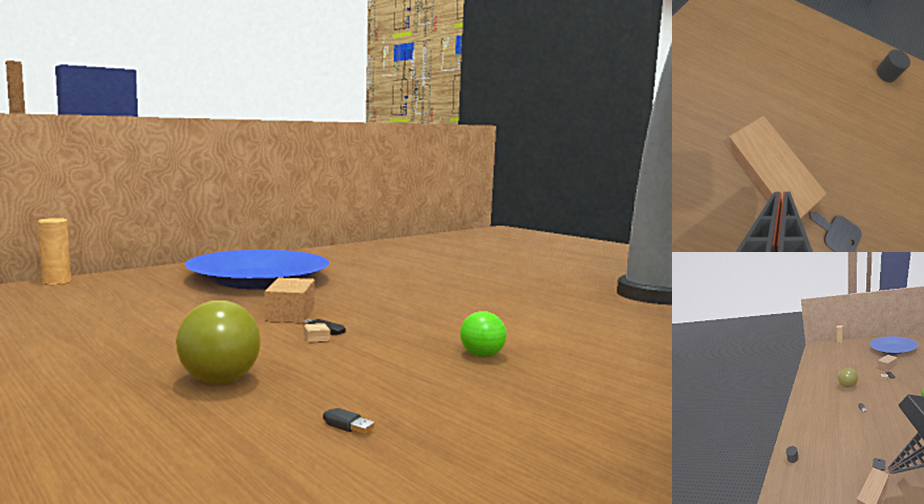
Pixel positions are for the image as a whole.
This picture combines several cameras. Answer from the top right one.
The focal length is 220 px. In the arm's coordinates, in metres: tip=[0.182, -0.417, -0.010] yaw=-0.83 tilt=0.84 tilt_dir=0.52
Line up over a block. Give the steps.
Block: pixel (775, 165)
Where the gripper would land if it went straight down: (770, 211)
Gap right in the image ≈ -0.001 m
Gap up in the image ≈ 0.028 m
Image right, in the arm's axes = (cos(yaw), sin(yaw)) = (cos(-0.83), sin(-0.83)) = (0.675, -0.738)
Image up, in the arm's axes = (-sin(yaw), cos(yaw)) = (0.738, 0.675)
Move = gap right × image right + gap up × image up = -0.001 × (0.675, -0.738) + 0.028 × (0.738, 0.675) = (0.020, 0.020) m
Goal = tip + move = (0.182, -0.417) + (0.020, 0.020) = (0.202, -0.397) m
Distance to move = √(0.020² + 0.020²) = 0.028 m
Already lined up (within 0.02 m)? 0.028 ≥ 0.02, so no
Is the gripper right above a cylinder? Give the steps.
Cylinder: pixel (893, 65)
Where the gripper would land if it went straight down: (770, 211)
Gap right in the image ≈ 0.122 m
Gap up in the image ≈ 0.146 m
Image right, in the arm's axes = (cos(yaw), sin(yaw)) = (cos(-0.83), sin(-0.83)) = (0.675, -0.738)
Image up, in the arm's axes = (-sin(yaw), cos(yaw)) = (0.738, 0.675)
Move = gap right × image right + gap up × image up = 0.122 × (0.675, -0.738) + 0.146 × (0.738, 0.675) = (0.190, 0.009) m
Goal = tip + move = (0.182, -0.417) + (0.190, 0.009) = (0.372, -0.408) m
Distance to move = √(0.190² + 0.009²) = 0.190 m
Lined up (within 0.02 m)? 0.190 ≥ 0.02, so no
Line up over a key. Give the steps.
Key: pixel (839, 233)
Where the gripper would land if it went straight down: (770, 211)
Gap right in the image ≈ 0.055 m
Gap up in the image ≈ -0.016 m
Image right, in the arm's axes = (cos(yaw), sin(yaw)) = (cos(-0.83), sin(-0.83)) = (0.675, -0.738)
Image up, in the arm's axes = (-sin(yaw), cos(yaw)) = (0.738, 0.675)
Move = gap right × image right + gap up × image up = 0.055 × (0.675, -0.738) + (-0.016) × (0.738, 0.675) = (0.025, -0.051) m
Goal = tip + move = (0.182, -0.417) + (0.025, -0.051) = (0.207, -0.468) m
Distance to move = √(0.025² + (-0.051)²) = 0.057 m
Already lined up (within 0.02 m)? 0.057 ≥ 0.02, so no
